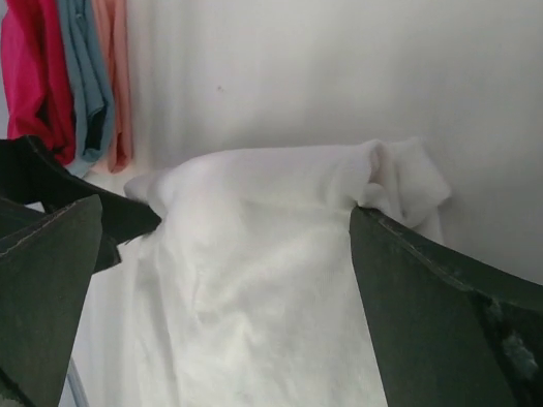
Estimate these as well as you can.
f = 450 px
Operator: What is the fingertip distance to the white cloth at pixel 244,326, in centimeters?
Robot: around 9.7 centimeters
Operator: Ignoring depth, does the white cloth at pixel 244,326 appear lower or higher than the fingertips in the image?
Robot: lower
